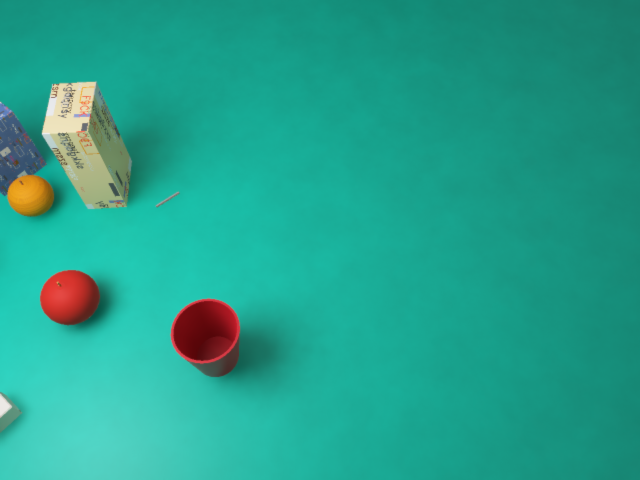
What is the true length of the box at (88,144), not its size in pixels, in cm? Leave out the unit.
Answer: 19.0
